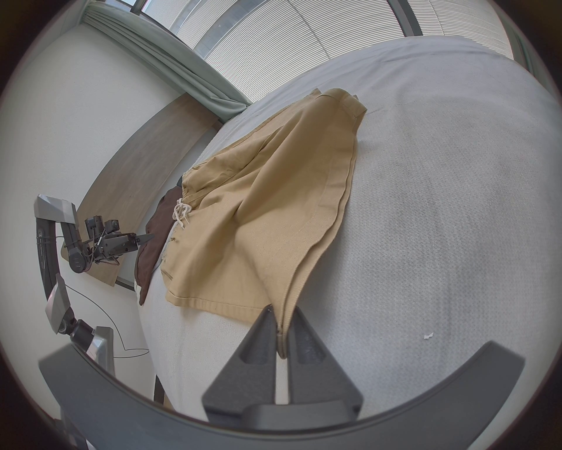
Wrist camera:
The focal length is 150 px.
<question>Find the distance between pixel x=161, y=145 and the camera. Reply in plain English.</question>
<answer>The distance between the lens and pixel x=161, y=145 is 31.6 inches.</answer>
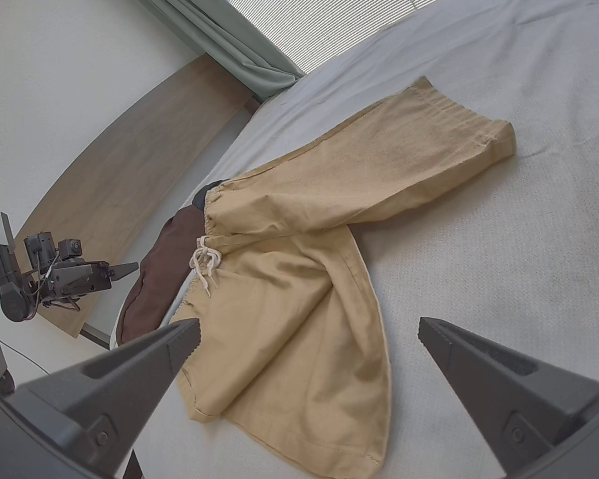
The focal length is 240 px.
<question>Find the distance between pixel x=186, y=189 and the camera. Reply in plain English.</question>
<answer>The distance between the lens and pixel x=186, y=189 is 39.1 inches.</answer>
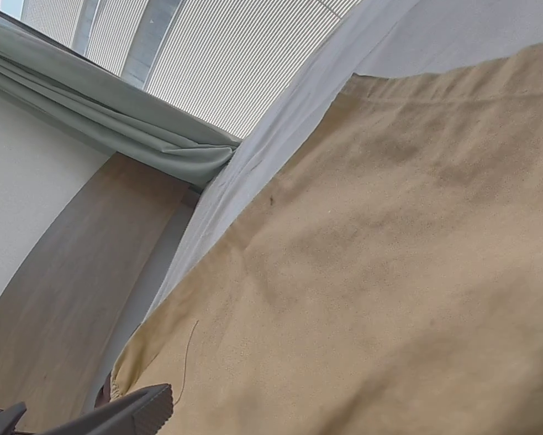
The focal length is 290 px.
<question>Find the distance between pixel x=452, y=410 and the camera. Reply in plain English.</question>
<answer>The distance between the lens and pixel x=452, y=410 is 1.6 inches.</answer>
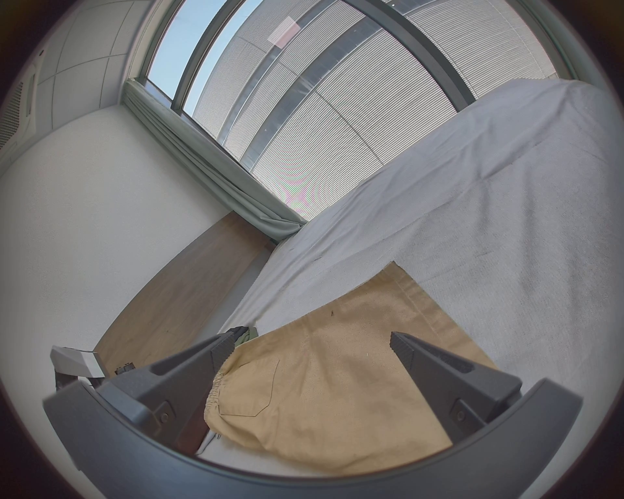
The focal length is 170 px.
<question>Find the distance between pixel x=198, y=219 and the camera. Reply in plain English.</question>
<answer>The distance between the lens and pixel x=198, y=219 is 42.4 inches.</answer>
